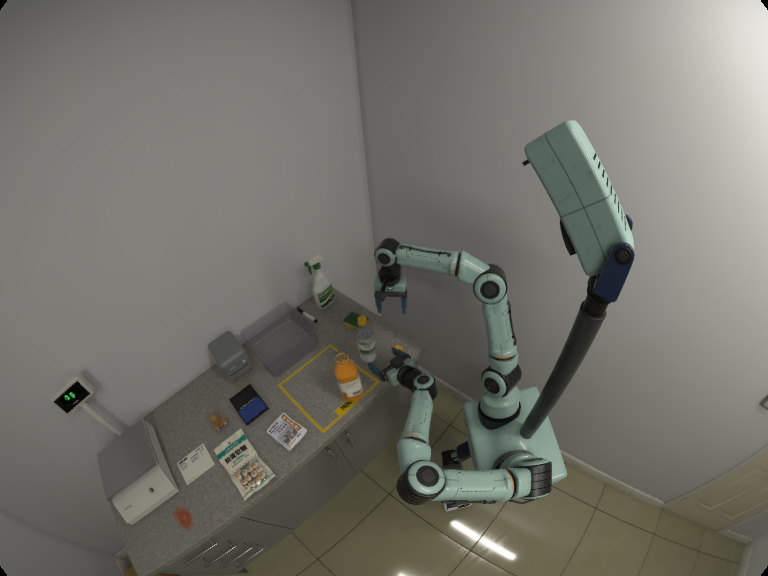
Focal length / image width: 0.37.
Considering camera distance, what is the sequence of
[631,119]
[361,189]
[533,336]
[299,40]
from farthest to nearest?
[361,189] → [533,336] → [299,40] → [631,119]

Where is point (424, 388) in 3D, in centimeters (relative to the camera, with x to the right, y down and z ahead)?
(11.2, 27.9, 75.4)

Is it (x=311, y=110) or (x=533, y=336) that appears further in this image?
(x=533, y=336)

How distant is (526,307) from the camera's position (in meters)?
1.105

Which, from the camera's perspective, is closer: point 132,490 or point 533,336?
point 132,490

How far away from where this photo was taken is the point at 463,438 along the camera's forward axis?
162.3 cm

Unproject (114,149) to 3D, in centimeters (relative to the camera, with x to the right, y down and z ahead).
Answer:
(-79.4, -40.8, 50.0)

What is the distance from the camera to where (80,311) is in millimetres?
560

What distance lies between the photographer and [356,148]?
1.225 m

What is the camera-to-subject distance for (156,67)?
472 mm

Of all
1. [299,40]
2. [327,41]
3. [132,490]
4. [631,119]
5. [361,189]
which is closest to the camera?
[631,119]

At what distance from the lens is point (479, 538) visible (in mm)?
1102

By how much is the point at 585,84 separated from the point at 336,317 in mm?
1304

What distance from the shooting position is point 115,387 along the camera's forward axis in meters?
0.721

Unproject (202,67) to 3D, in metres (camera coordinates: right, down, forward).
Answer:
(-0.577, -0.701, 0.584)

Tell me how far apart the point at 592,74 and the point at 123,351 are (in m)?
1.778

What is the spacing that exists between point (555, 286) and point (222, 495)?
4.598ft

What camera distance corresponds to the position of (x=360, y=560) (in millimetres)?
1059

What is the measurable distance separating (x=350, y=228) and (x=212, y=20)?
1.139m

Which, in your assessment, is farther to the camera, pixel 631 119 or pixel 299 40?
pixel 299 40

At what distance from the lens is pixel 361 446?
1196 millimetres

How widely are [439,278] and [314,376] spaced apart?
752mm

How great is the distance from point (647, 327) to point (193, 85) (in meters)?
1.750
